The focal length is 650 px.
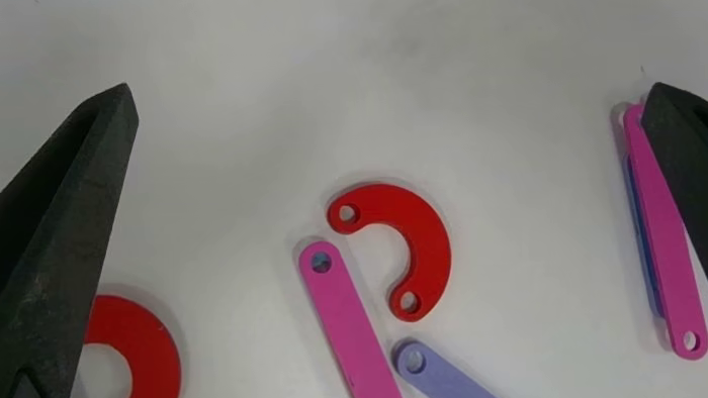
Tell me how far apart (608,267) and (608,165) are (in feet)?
0.174

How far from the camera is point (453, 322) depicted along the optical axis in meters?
0.321

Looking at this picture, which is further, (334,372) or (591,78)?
(591,78)

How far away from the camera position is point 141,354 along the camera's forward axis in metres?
0.284

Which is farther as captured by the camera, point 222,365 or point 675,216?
point 675,216

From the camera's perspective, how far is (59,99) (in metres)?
0.295

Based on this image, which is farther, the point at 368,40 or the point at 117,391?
the point at 368,40

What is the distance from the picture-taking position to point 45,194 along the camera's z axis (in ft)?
0.305

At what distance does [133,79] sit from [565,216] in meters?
0.225

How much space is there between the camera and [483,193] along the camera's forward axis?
0.331 metres

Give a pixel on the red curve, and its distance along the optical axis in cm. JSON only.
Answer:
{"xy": [431, 247], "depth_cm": 31.8}

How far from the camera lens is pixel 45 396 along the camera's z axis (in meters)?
0.085

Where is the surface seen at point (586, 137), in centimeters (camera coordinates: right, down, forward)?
(12.2, -3.3, 34.5)

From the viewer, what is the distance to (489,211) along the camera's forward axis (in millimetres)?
330

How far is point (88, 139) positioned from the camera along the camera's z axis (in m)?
0.104

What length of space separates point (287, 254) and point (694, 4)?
0.892 ft

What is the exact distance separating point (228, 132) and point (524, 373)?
18.4 cm

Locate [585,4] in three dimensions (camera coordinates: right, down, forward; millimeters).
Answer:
(128, -108, 354)
